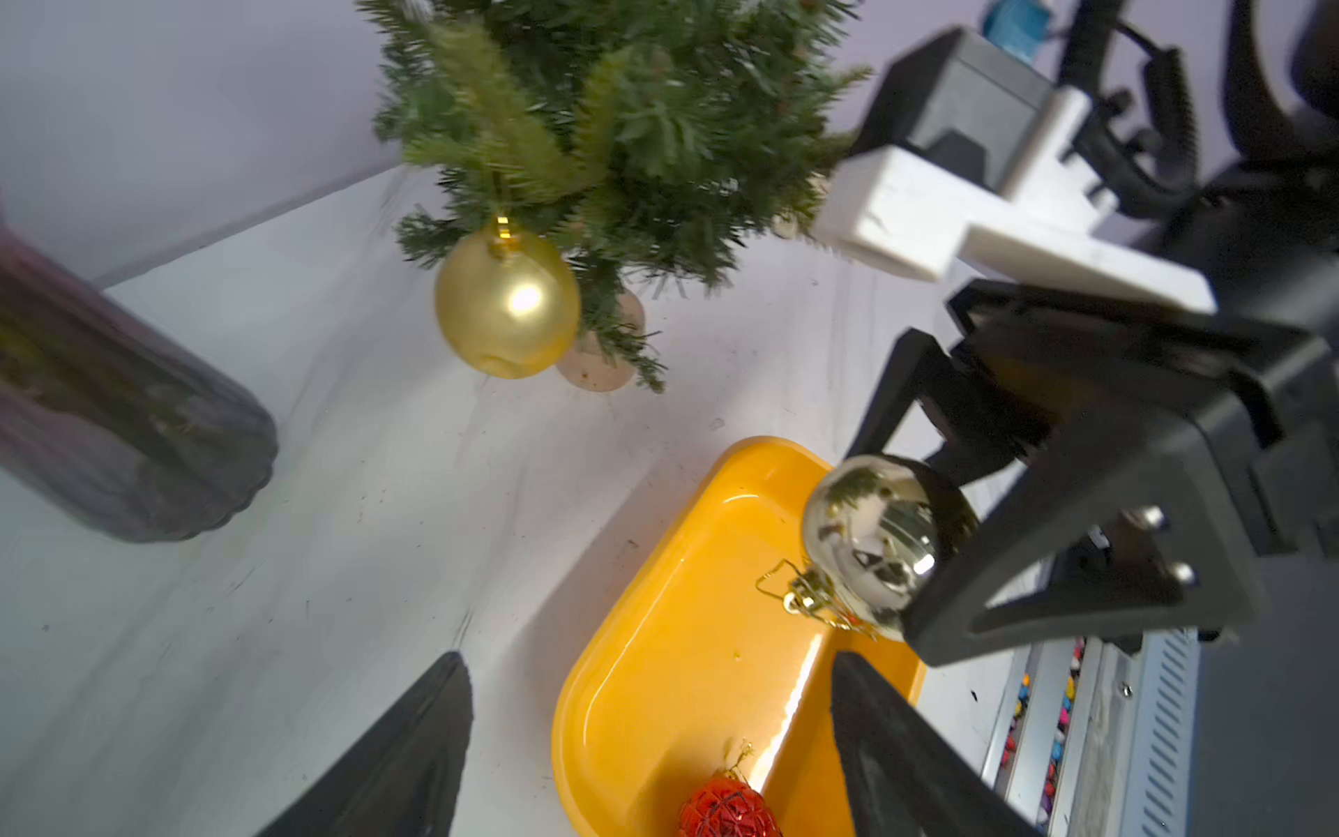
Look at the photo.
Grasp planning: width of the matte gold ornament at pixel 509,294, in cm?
~5.4 cm.
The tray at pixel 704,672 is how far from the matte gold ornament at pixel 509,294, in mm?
~258 mm.
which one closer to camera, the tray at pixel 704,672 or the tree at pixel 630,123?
The tree.
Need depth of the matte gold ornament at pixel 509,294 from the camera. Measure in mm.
~174 mm.
